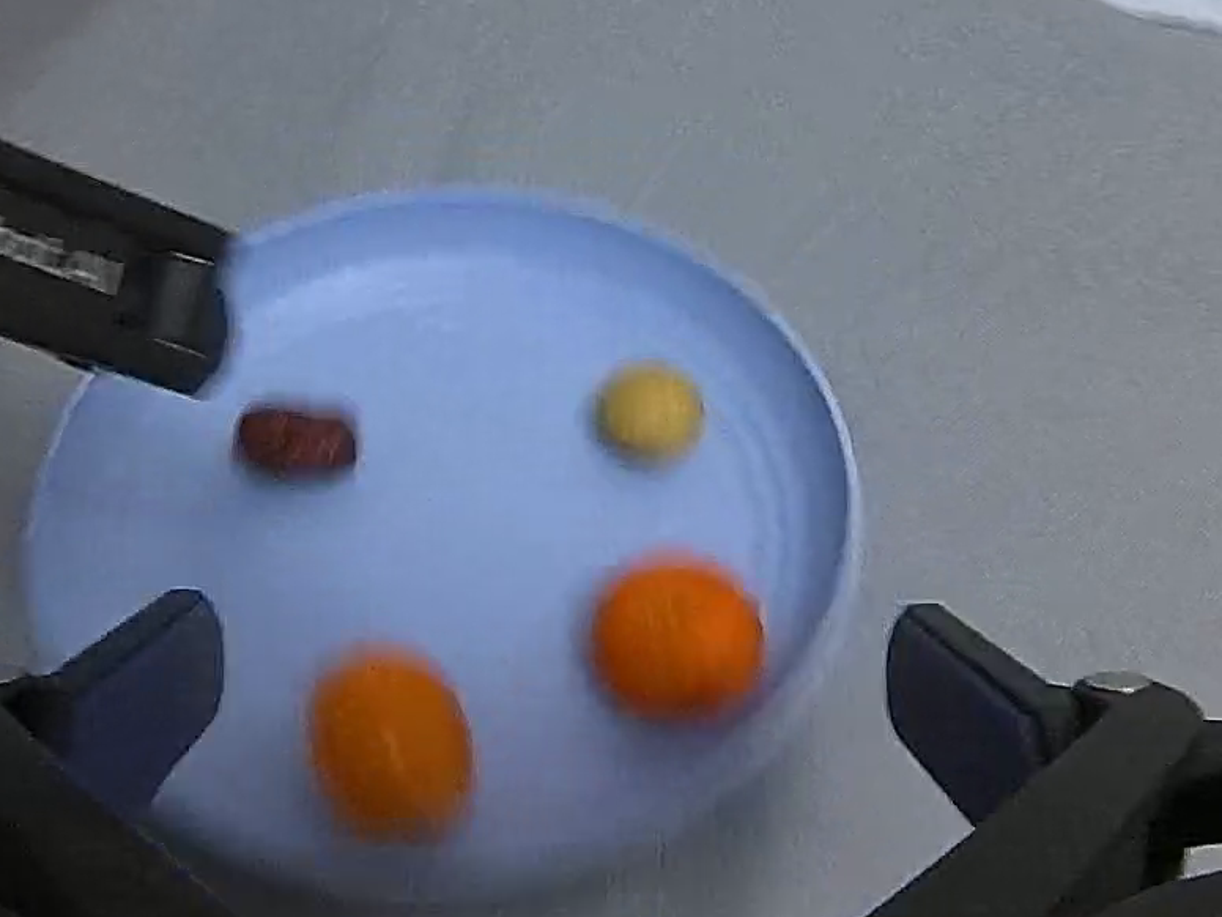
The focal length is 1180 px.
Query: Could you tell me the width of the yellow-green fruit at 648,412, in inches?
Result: 1.1 in
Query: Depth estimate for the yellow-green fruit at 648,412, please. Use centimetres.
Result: 29.6 cm
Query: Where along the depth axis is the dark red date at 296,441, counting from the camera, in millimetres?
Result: 293 mm
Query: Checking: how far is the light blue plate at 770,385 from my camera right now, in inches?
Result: 11.8 in
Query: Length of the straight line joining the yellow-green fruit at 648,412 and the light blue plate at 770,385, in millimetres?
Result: 33 mm
